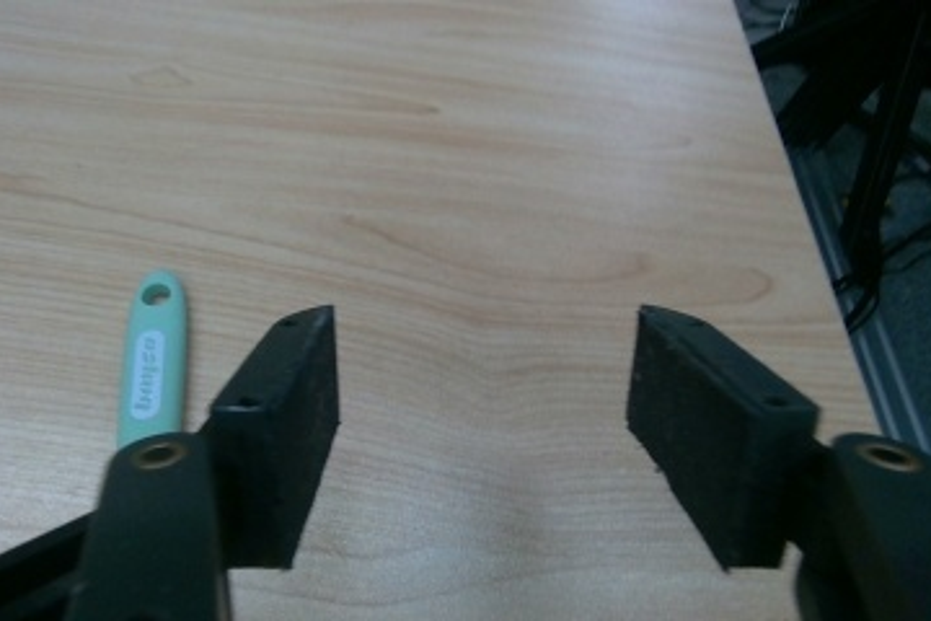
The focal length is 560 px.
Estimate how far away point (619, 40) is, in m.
0.243
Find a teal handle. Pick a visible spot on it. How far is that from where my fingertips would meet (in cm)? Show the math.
Where the fingertips would meet: at (482, 353), depth ≈ 11.2 cm
Teal handle: at (156, 350), depth ≈ 14.2 cm
Ahead = object depth - fingertip depth = 14.2 - 11.2 = 3.0 cm
Right of the fingertips ≈ -8.0 cm
Down from the fingertips ≈ 0.2 cm
Straight-line distance = √(ahead² + right² + down²) = √(3.0² + (-8.0)² + 0.2²) = 8.5 cm
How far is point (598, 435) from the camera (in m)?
0.149
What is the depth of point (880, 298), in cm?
97.2
